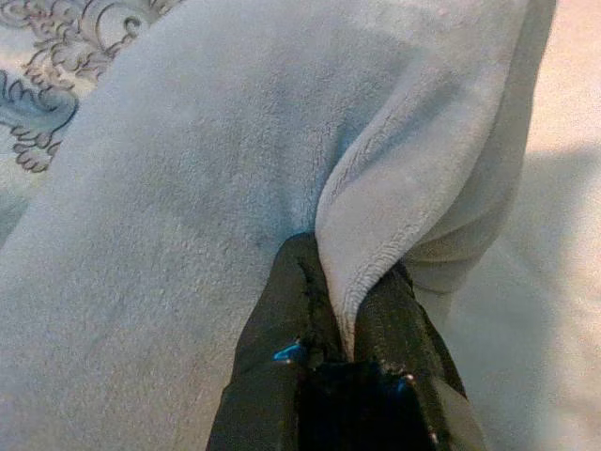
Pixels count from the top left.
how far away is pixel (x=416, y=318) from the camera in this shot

6 centimeters.

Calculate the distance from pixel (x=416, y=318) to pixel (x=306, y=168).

5 centimeters.

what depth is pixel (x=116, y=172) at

10 centimeters.

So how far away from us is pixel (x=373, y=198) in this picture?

9 centimeters.

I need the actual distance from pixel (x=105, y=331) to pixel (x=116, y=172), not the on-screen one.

4 centimeters.

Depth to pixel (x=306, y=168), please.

10 centimeters.

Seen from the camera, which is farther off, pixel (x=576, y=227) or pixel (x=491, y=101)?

Pixel (x=576, y=227).

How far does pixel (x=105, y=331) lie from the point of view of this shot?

8 centimeters.

